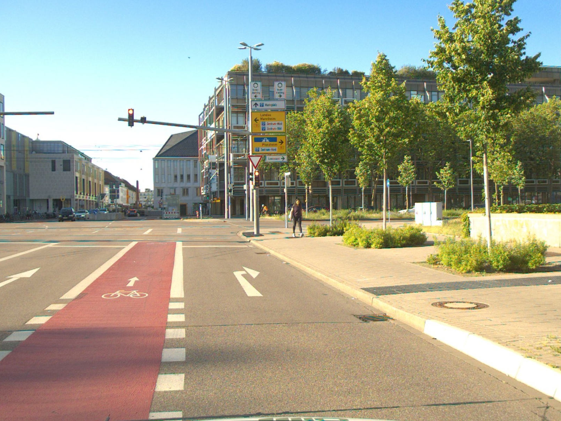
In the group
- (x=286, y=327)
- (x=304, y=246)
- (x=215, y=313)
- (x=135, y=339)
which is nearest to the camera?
(x=135, y=339)

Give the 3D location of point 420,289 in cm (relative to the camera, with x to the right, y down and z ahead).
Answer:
(240, 129, 974)

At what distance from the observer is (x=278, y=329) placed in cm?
730

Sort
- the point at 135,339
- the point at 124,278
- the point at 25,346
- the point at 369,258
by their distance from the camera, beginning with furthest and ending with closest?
the point at 369,258 → the point at 124,278 → the point at 135,339 → the point at 25,346

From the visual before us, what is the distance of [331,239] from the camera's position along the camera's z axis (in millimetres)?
23357

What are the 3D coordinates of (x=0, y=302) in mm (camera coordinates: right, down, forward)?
(-4602, 1446, 9259)

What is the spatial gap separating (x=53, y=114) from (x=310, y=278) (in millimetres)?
19318

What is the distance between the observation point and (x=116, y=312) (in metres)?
8.32

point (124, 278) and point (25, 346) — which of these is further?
point (124, 278)

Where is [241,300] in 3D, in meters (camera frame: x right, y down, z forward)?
(-0.68, 1.46, 9.64)

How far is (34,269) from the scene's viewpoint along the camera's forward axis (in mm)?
14004

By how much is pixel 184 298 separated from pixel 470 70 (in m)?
7.97

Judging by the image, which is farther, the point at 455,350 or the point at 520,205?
the point at 520,205

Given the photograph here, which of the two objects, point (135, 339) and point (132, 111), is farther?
point (132, 111)

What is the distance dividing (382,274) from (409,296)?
122 inches

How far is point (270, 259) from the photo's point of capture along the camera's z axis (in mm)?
17269

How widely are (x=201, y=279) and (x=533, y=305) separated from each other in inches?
270

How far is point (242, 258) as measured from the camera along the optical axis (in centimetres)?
1743

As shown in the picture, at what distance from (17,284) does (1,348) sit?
17.8ft

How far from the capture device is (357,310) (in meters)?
8.68

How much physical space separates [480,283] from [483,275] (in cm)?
138

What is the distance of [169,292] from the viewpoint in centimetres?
1050

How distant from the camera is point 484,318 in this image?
23.3ft
